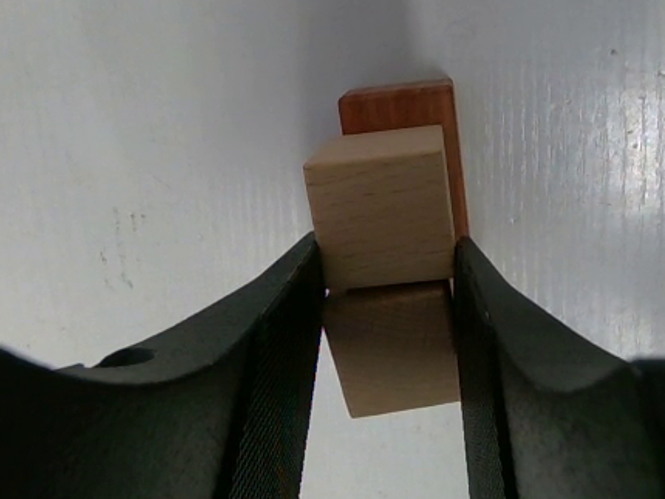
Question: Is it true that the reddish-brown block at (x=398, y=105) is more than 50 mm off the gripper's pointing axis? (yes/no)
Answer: no

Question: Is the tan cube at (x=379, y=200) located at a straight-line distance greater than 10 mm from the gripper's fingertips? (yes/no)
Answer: yes

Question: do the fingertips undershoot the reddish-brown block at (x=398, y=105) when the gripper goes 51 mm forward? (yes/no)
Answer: no

